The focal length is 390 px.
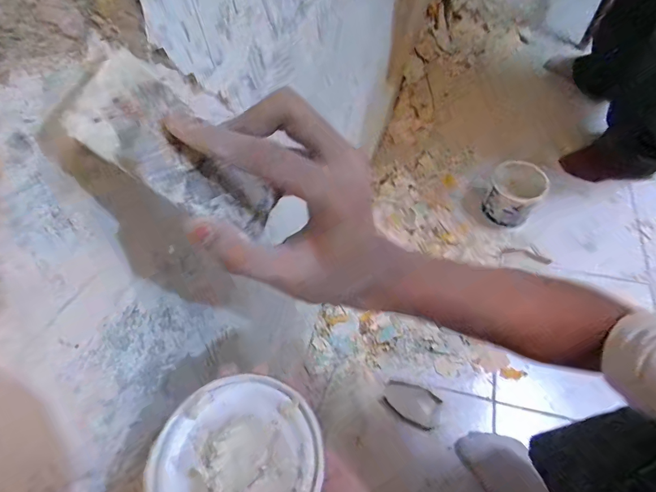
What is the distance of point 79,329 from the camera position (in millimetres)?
201

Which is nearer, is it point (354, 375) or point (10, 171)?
point (10, 171)

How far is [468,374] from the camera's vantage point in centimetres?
72.1

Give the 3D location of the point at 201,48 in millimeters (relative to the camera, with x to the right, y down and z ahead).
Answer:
(-79, -122, 240)

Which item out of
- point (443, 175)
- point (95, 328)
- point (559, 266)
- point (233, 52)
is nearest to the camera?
point (95, 328)

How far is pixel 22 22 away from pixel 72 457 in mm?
219

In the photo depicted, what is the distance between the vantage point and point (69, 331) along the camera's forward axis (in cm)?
19.5

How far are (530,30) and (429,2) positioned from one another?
0.331 meters

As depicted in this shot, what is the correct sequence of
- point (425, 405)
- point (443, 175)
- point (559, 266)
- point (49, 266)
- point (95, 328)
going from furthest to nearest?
1. point (443, 175)
2. point (559, 266)
3. point (425, 405)
4. point (95, 328)
5. point (49, 266)

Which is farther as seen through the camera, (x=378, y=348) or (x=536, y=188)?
(x=536, y=188)

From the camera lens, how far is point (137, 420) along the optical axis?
0.904 feet

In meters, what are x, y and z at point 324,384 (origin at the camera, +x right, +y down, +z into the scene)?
(-0.007, 0.254, 0.712)

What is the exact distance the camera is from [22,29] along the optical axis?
0.469 ft

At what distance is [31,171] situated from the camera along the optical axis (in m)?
0.156

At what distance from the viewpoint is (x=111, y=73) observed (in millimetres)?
160

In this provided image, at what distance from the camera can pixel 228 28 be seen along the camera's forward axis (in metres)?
0.264

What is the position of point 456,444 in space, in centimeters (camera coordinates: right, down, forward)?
(21.9, 34.0, 66.2)

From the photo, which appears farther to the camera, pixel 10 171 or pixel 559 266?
pixel 559 266

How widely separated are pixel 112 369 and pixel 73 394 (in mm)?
28

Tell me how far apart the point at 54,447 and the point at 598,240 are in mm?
995

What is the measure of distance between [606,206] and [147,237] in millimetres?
987

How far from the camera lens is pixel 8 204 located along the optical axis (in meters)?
0.150

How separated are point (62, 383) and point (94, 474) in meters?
0.087
